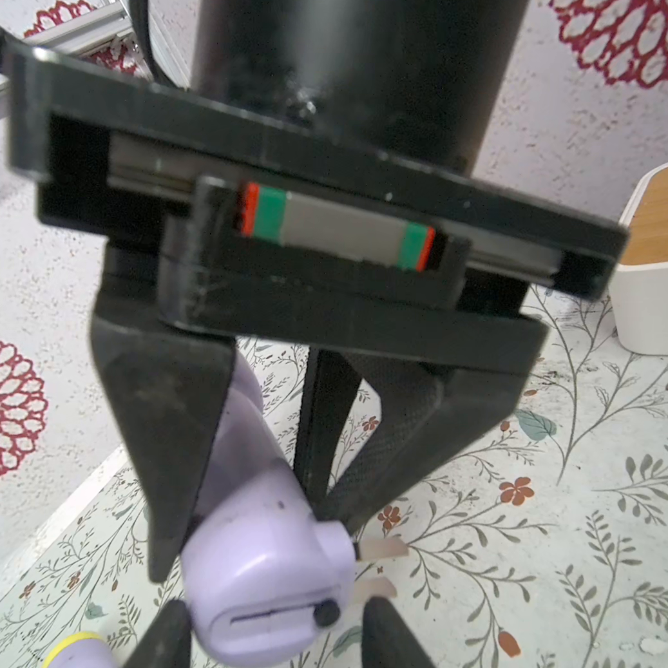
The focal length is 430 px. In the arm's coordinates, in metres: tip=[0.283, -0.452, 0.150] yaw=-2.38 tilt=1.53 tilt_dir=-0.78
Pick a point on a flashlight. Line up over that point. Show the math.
Flashlight: pixel (253, 527)
Spot straight below the gripper: (284, 618)
Gap right in the image ≈ 0.003 m
Gap up in the image ≈ 0.008 m
Image right, in the arm's axes = (cos(yaw), sin(yaw)) = (cos(-2.38), sin(-2.38)) = (-0.724, -0.690)
Image up, in the arm's axes = (-sin(yaw), cos(yaw)) = (0.690, -0.724)
Move = gap right × image right + gap up × image up = 0.003 × (-0.724, -0.690) + 0.008 × (0.690, -0.724) = (0.003, -0.008) m
New position = tip + move = (0.283, -0.452) + (0.003, -0.008) = (0.286, -0.460) m
Distance to move = √(0.003² + (-0.008)²) = 0.009 m
Lined up to begin with (within 0.02 m)? 0.009 < 0.02, so yes
